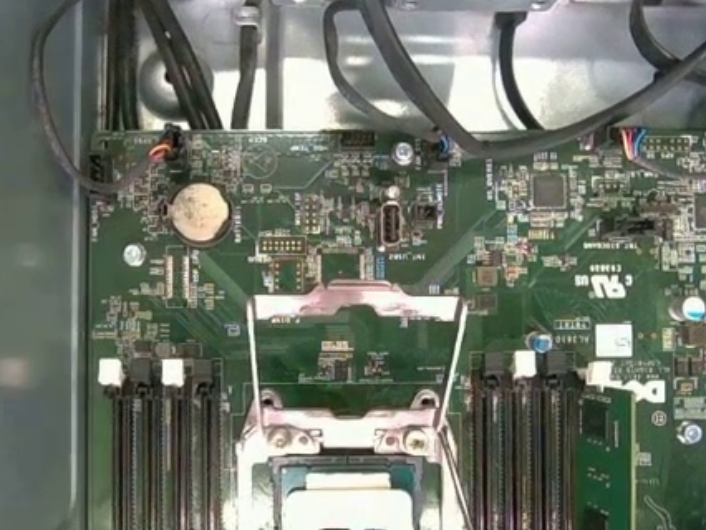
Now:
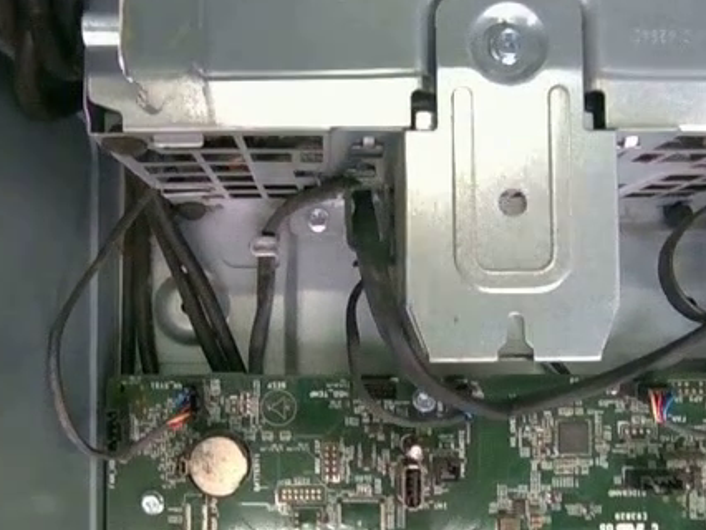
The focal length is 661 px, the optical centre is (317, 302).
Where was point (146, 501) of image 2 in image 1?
[128, 251]
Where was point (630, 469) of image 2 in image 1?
[604, 221]
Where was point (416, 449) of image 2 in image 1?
[394, 190]
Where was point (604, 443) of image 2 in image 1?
[578, 196]
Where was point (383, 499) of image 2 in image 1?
[363, 250]
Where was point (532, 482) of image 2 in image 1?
[509, 234]
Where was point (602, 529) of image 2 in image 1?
[577, 280]
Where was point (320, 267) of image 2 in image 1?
[301, 39]
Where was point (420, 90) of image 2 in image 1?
out of view
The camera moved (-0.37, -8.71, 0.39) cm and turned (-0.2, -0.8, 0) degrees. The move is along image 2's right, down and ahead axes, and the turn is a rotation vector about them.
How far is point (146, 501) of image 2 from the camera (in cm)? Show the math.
Same point in image 1: (128, 251)
Lens distortion: small
Without the rotation = (128, 251) rotated by (0.2, 0.8, 0) degrees = (138, 249)
Disparity in y = 249 − 501 = -252 px
Pixels from centre = 249 − 302 = -53 px
Depth = (focal length × move down − pixels from centre × move ahead) ÷ disparity = (661 × (-8.71) − (-53) × 0.39) ÷ (-252) = (-5757.31 − (-20.67)) ÷ (-252) = -5736.64 ÷ (-252) = 22.8 cm
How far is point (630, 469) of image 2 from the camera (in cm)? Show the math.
Same point in image 1: (604, 221)
Lens distortion: small
Without the rotation = (604, 221) rotated by (0.2, 0.8, 0) degrees = (615, 218)
Disparity in y = 218 − 469 = -251 px
Pixels from centre = 218 − 302 = -84 px
Depth = (focal length × move down − pixels from centre × move ahead) ÷ disparity = (661 × (-8.71) − (-84) × 0.39) ÷ (-251) = (-5757.31 − (-32.76)) ÷ (-251) = -5724.55 ÷ (-251) = 22.8 cm
